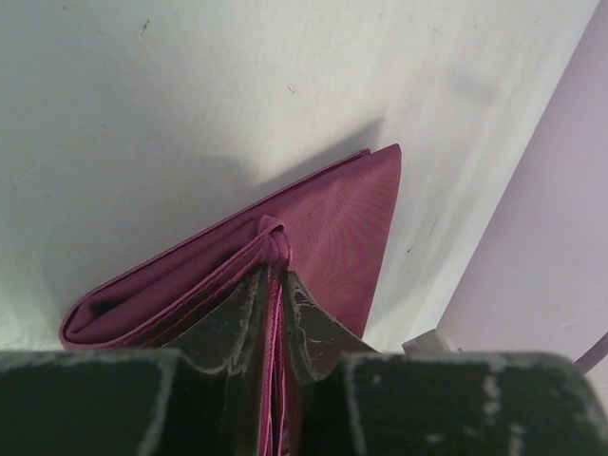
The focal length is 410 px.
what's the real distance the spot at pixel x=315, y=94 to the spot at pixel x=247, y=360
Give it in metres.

0.108 metres.

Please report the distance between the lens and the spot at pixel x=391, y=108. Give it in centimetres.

20.6 centimetres.

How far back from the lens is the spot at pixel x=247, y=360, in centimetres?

7.1 centimetres.

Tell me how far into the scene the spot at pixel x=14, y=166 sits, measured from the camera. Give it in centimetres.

7.9 centimetres.

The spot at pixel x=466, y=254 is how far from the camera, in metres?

0.625 metres.

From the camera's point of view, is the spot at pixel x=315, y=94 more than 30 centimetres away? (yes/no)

No.

